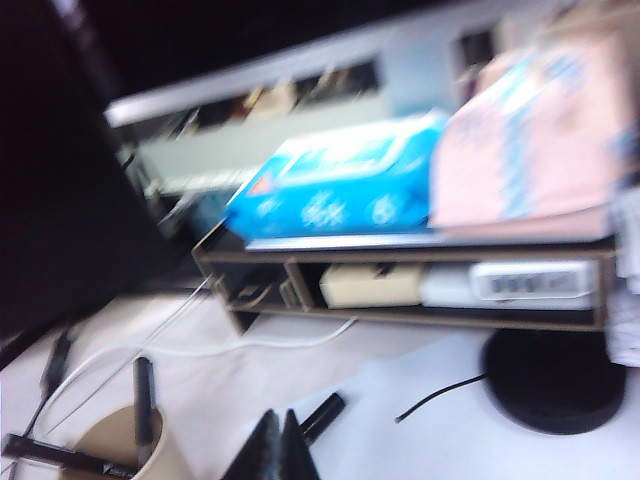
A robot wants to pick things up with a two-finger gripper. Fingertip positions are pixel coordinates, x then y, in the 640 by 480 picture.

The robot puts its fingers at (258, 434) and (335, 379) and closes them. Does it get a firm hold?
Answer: No

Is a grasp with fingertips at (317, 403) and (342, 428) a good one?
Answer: Yes

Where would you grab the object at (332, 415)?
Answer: [[284, 442], [369, 393]]

